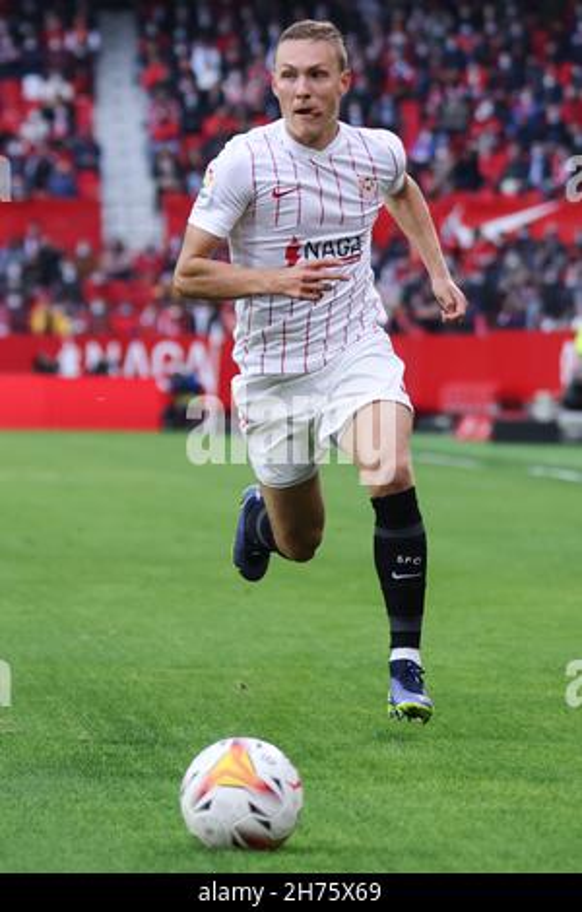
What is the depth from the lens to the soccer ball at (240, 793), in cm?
1122.7
